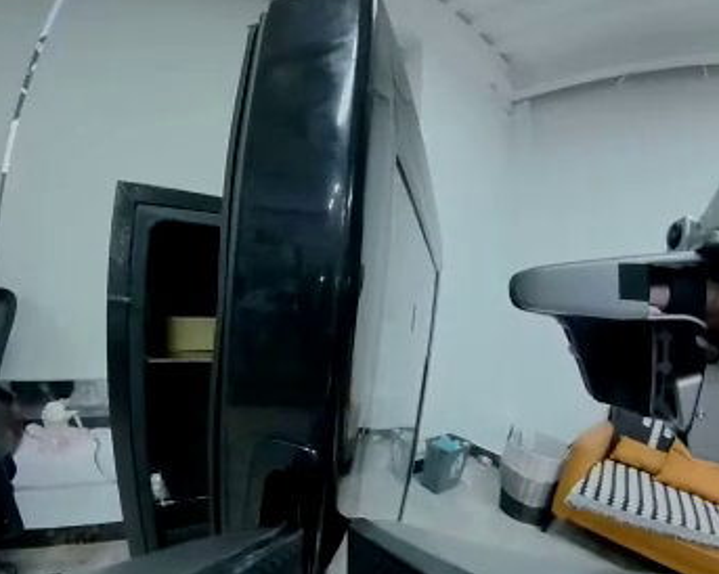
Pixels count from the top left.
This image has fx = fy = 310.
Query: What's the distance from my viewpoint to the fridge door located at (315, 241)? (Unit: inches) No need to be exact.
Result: 4
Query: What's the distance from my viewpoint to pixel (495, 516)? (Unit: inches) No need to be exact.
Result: 50
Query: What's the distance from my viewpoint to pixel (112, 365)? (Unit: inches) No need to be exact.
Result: 9
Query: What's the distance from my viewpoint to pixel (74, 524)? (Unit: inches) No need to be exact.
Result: 25
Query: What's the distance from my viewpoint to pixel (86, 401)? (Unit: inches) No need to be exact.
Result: 39
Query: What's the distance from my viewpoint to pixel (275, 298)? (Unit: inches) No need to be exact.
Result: 4
